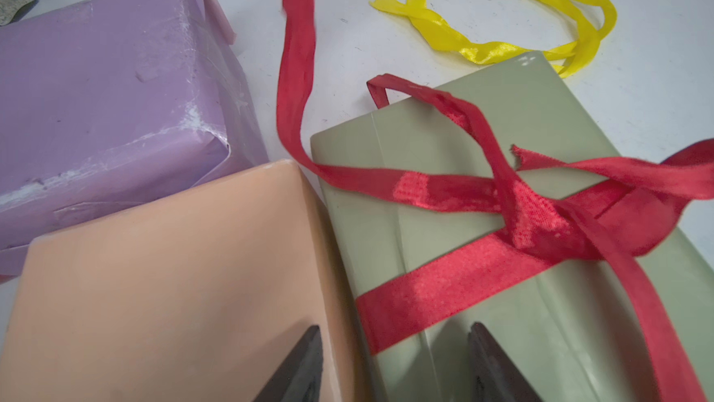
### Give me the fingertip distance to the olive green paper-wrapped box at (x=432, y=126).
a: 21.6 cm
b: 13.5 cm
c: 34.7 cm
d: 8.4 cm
d

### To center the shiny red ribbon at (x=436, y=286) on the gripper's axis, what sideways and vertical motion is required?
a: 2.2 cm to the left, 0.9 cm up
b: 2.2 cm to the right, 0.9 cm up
b

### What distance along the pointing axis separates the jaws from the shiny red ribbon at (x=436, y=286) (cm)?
0.8 cm

